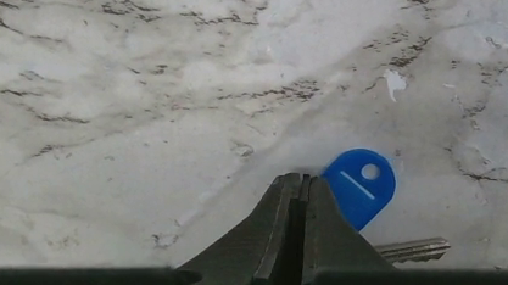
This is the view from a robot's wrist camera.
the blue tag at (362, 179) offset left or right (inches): 0.7 to the right
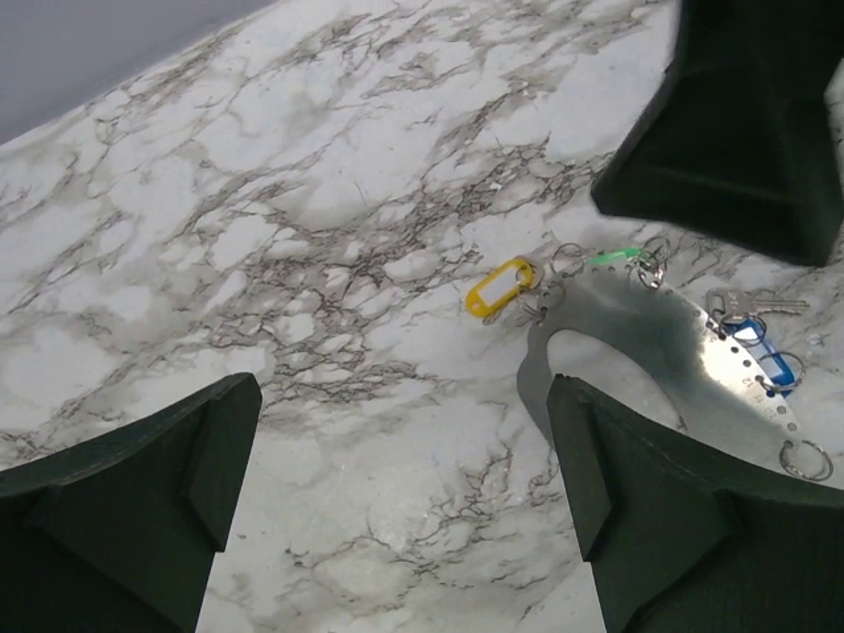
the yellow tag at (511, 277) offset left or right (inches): 2.5 to the right
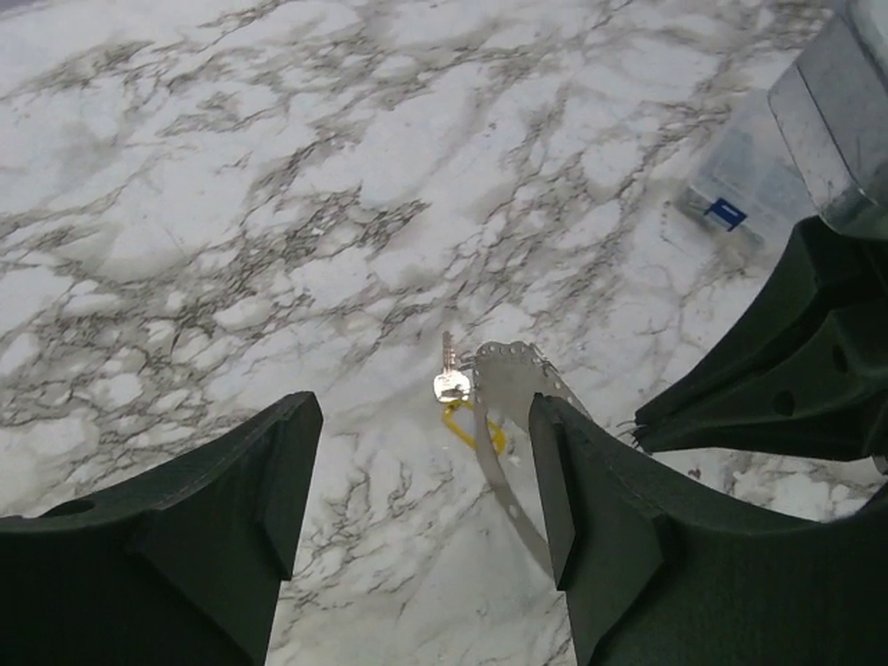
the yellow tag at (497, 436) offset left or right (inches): 1.6 to the right
